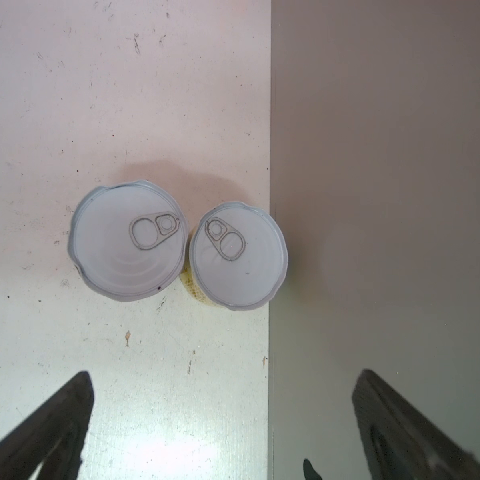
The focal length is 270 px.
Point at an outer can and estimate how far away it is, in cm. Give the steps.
Pixel: (127, 241)
Edge pixels: (68, 251), (187, 232)
Apparent size = √((187 − 68)² + (251 − 232)²) = 121 px
Physical size ≈ 7.4 cm
Depth = focal length × physical size / apparent size = 270 × 7.4 / 121 = 16.5 cm
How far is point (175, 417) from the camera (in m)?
0.22
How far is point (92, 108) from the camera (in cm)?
24.3
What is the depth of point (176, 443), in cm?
21.4
